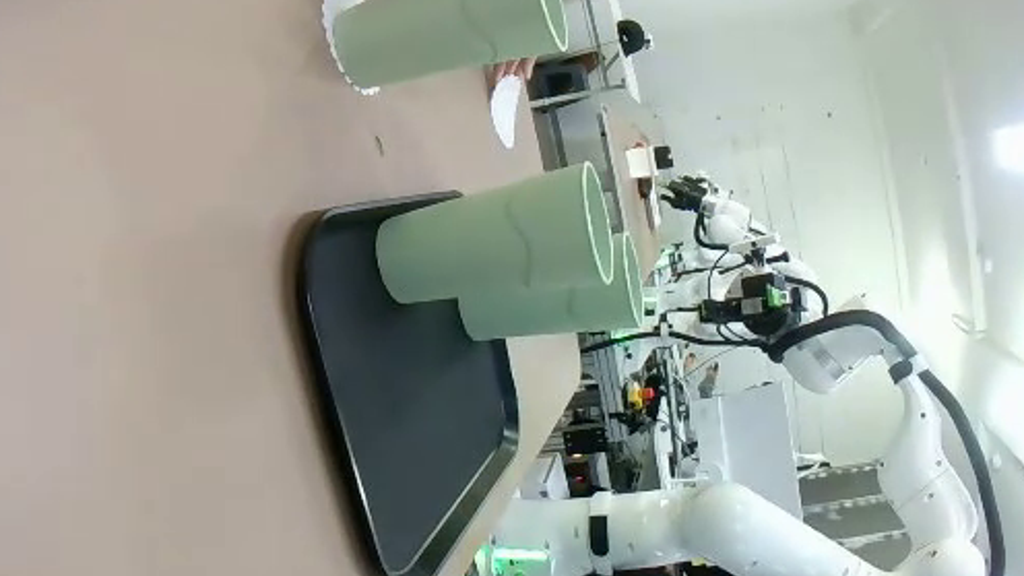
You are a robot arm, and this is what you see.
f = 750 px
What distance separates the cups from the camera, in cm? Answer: 49.4 centimeters
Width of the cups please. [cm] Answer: 6.6 centimeters
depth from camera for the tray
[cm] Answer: 55.0 centimeters
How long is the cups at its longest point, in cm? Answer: 16.7 centimeters
